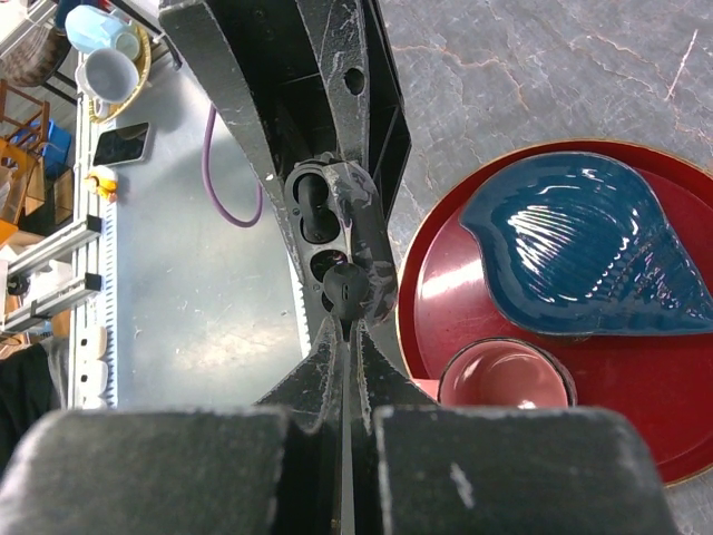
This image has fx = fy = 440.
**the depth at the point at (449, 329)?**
432 millimeters

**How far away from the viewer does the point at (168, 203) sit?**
686 millimeters

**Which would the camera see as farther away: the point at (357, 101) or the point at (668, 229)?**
the point at (668, 229)

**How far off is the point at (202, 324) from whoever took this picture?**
595 millimeters

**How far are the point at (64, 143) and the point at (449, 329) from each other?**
2857 millimeters

